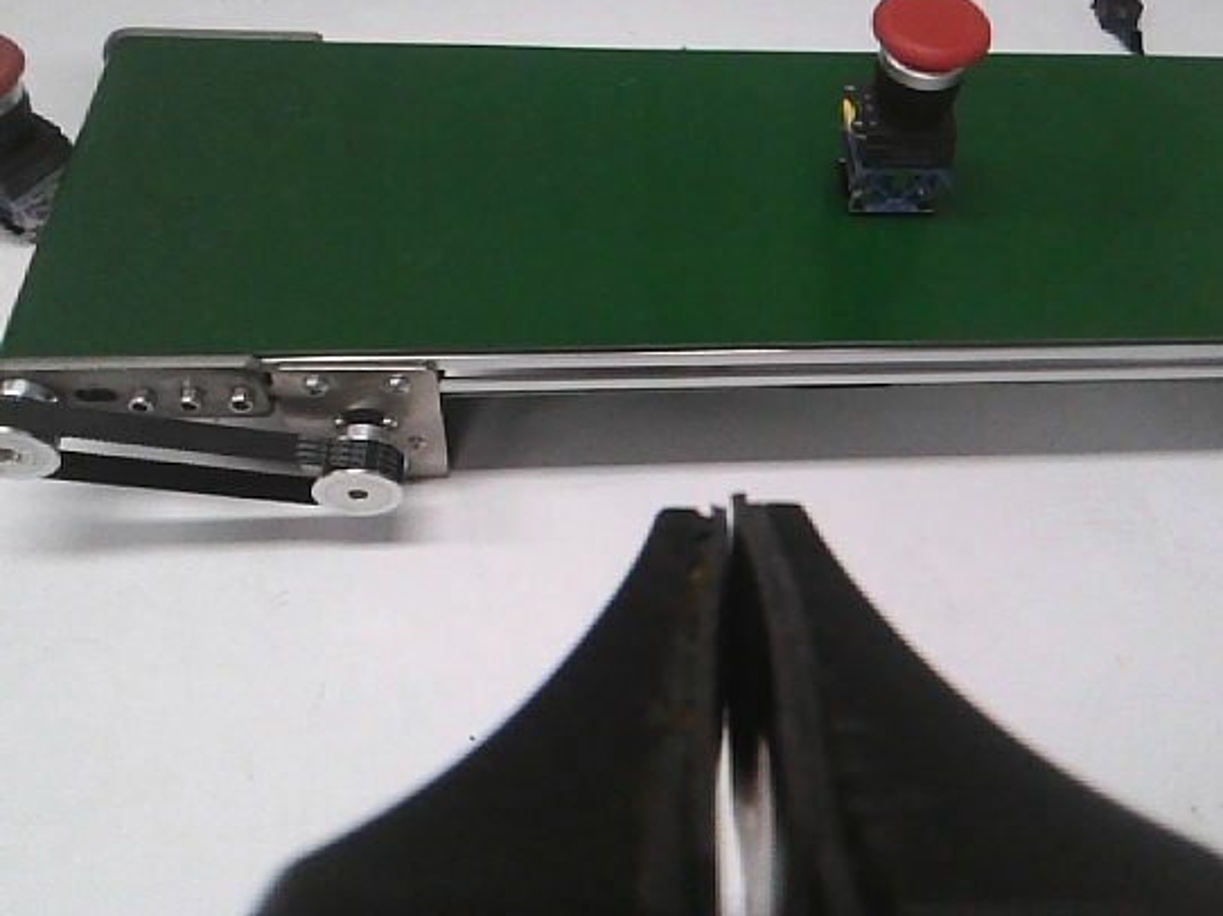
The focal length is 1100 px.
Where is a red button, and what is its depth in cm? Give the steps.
Position in the image: (935, 30)
Endpoints: (874, 30), (989, 30)
Apparent size = 989 - 874 = 115 px
Physical size: about 3.6 cm
Distance from the camera = focal length * physical size / apparent size = 1100 * 3.6 / 115 = 34.4 cm
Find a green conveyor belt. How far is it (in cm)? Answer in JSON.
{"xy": [274, 195], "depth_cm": 37.8}
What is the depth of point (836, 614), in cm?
9.3
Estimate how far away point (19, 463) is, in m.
0.325
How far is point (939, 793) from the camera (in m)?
0.066
